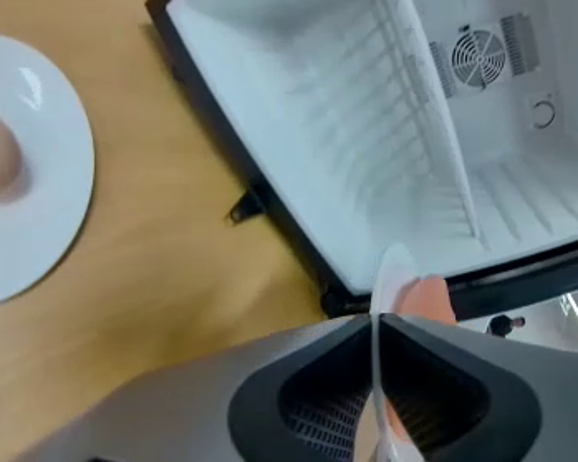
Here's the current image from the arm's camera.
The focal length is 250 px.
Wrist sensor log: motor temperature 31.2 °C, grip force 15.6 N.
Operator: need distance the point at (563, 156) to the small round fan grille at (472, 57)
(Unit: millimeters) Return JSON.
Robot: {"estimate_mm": 204}
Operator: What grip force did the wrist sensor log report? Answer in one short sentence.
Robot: The reported grip force was 15.6 N.
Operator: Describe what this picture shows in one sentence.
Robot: A robot gripper's view looks down on a light brown tabletop with an open white mini fridge and part of a white plate holding a rounded pinkish-brown object.
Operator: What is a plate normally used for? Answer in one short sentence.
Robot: It is normally used for serving or holding food.
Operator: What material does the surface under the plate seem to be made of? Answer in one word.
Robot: Wood
